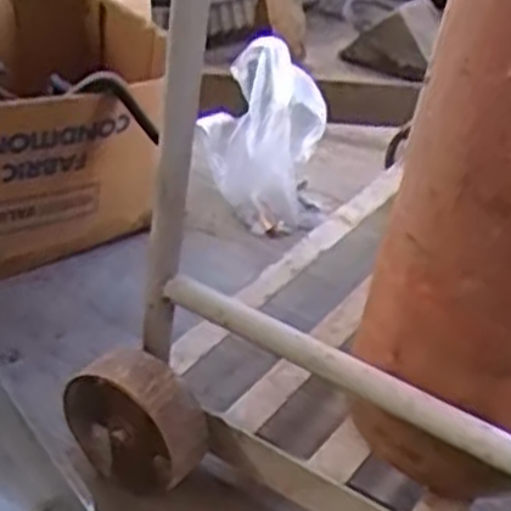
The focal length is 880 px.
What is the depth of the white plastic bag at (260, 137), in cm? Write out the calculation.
Edges: (268, 34), (255, 234)
True size: about 26.6 cm
Size in pixels = sqrt((268 - 255)^2 + (234 - 34)^2) = 200 px
Depth = focal length * true size / size in pixels = 880 * 26.6 / 200 = 117.0 cm
